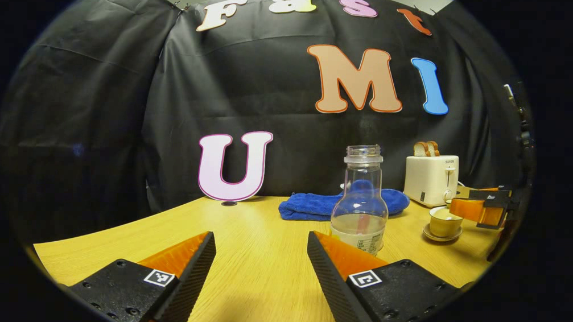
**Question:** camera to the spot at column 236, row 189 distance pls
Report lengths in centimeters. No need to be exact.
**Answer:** 62 cm or so.

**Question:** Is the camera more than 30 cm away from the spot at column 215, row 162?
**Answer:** Yes.

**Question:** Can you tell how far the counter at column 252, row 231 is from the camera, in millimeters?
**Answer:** Around 357 mm.

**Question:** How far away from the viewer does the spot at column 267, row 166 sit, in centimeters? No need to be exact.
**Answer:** Maybe 69 cm.

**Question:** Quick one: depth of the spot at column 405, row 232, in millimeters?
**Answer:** 266 mm.

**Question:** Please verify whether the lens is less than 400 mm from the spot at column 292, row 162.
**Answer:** No.

